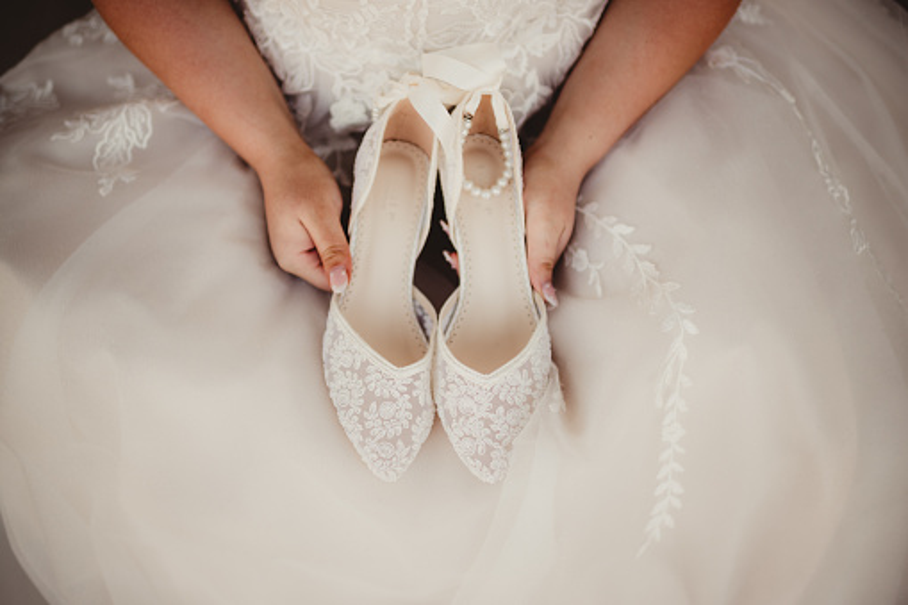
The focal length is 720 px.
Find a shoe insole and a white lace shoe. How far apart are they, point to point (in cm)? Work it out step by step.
Shoe insole: at (489, 268), depth: about 47.3 cm
White lace shoe: at (487, 295), depth: about 46.6 cm
Gap in the image plane: about 1.8 cm
Depth gap = 47.3 - 46.6 = 0.7 cm
Straight-line distance = sqrt(gap in the image plane^2 + depth gap^2) = sqrt(1.8^2 + 0.7^2) = 1.9 cm
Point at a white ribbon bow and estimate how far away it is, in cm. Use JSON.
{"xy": [450, 86], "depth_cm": 45.2}
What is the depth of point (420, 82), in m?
0.45
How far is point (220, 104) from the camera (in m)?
0.45
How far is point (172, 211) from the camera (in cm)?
43.4
